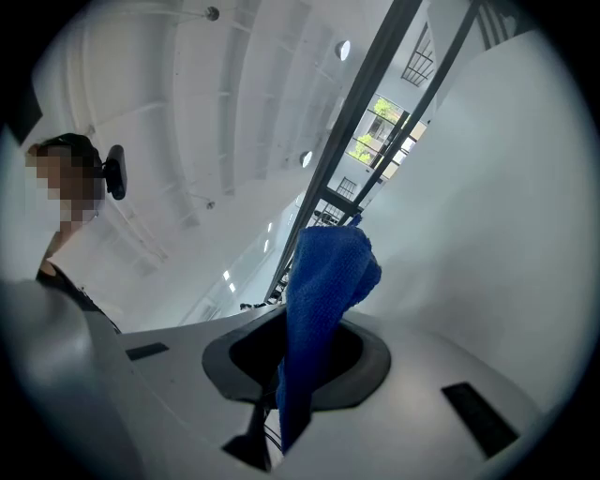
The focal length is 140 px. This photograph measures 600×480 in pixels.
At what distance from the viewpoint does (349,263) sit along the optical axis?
0.268 feet

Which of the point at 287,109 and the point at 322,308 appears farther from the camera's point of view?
the point at 287,109

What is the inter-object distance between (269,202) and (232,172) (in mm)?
1468

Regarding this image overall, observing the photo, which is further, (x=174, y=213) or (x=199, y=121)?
(x=174, y=213)

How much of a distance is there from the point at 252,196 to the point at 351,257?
170.67 inches

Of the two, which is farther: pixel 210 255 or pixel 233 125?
pixel 210 255

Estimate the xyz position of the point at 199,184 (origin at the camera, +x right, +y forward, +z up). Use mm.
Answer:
(-2194, 2600, 1171)

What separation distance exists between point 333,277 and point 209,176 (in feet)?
11.99

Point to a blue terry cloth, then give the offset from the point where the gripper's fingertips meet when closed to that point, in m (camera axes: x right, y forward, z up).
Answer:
[322, 280], offset (0.020, -0.026, 0.028)

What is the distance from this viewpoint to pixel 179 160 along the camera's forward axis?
191.4 cm

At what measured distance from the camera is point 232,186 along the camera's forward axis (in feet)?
11.49

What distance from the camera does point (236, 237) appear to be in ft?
12.19

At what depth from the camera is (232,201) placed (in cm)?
360.5

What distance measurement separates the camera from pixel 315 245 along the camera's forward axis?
96 millimetres

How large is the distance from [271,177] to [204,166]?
7.212 feet

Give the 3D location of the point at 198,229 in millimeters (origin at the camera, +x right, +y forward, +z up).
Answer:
(-2505, 3055, 219)

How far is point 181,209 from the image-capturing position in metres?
2.47

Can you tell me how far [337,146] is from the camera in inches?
20.03
